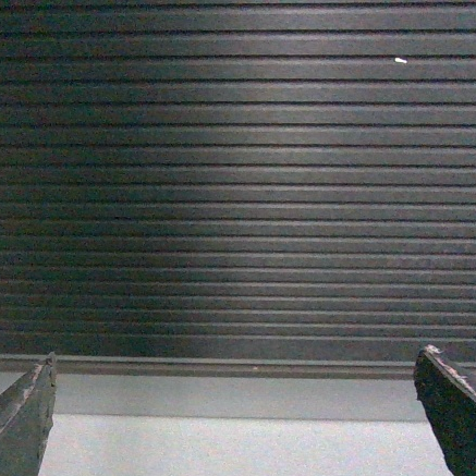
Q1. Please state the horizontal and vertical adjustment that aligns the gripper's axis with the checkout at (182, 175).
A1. 2.5 centimetres to the left, 9.2 centimetres down.

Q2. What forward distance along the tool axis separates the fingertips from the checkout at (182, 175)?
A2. 41.9 centimetres.

